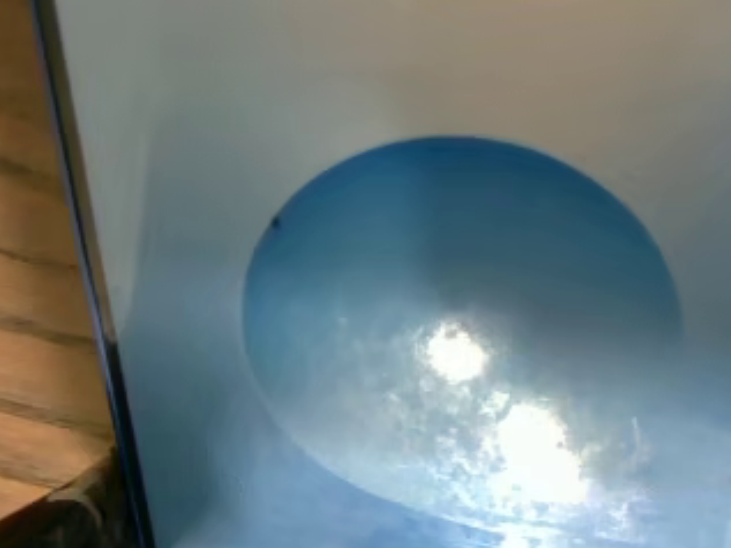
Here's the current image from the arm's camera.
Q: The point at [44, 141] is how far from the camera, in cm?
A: 8 centimeters, roughly.
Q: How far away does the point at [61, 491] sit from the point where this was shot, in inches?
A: 4 inches, roughly.
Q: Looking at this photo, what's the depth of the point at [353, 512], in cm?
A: Estimated at 9 centimeters.
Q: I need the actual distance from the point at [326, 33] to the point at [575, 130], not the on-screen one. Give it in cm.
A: Straight line: 2 centimeters.
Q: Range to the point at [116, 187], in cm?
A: It's about 8 centimeters away.
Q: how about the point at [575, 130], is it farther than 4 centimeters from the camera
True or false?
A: True.
